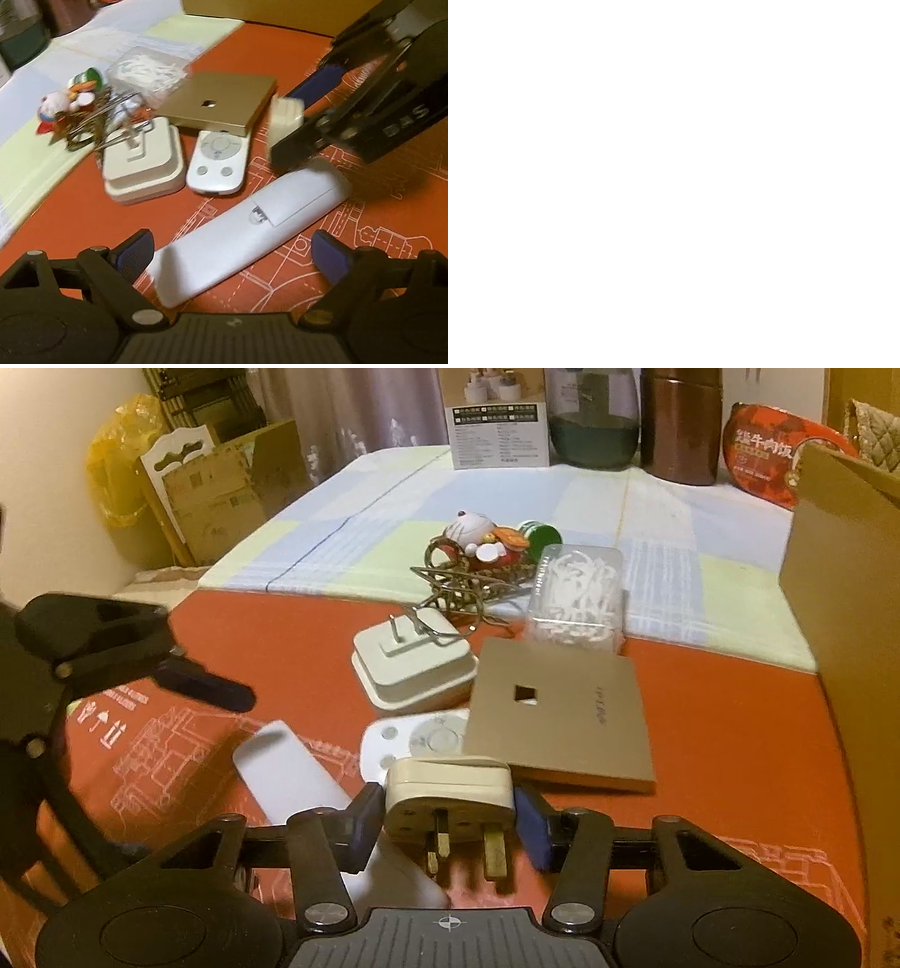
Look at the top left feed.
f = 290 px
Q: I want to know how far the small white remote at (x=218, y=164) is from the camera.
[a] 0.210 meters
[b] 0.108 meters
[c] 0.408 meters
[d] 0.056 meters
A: a
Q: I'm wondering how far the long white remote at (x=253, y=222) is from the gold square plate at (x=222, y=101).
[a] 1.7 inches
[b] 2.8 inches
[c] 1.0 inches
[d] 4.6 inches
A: d
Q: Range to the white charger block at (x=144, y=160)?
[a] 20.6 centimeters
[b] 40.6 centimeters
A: a
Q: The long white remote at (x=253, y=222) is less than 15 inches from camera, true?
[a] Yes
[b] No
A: a
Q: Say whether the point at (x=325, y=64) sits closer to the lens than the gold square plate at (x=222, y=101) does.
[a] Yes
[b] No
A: a
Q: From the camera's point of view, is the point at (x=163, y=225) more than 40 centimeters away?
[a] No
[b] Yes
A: a
